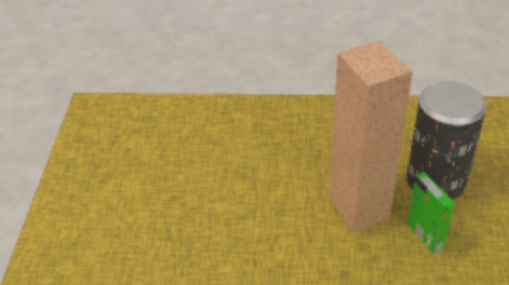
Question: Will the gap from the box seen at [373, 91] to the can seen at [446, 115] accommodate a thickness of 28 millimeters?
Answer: yes

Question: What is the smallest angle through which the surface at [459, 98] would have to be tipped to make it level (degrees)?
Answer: 0

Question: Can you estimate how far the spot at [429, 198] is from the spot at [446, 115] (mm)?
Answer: 83

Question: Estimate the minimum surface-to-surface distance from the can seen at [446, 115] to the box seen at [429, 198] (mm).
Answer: 30

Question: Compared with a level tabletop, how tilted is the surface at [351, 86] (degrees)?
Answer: 90

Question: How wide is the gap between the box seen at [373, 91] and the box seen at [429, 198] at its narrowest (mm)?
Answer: 19

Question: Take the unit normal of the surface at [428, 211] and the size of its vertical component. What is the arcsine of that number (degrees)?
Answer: 0

